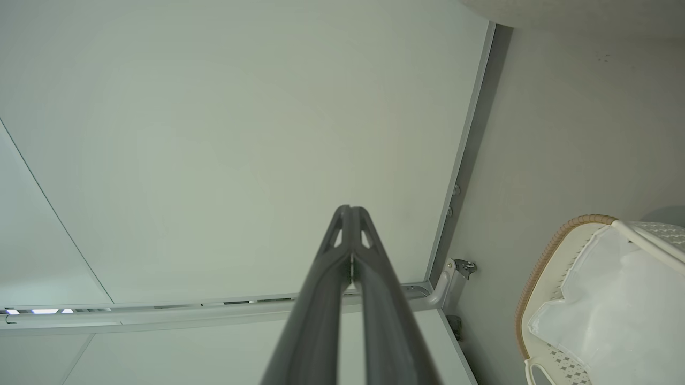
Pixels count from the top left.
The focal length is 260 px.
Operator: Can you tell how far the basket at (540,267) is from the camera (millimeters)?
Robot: ~422 millimeters.
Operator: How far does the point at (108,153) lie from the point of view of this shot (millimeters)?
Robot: ~664 millimeters.
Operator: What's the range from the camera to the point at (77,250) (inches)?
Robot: ~31.6 inches.
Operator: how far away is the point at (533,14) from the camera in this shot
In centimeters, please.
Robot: ~29.6 centimeters.
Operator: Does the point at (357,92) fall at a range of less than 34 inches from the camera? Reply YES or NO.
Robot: YES.
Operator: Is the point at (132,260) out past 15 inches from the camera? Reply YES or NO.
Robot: YES.
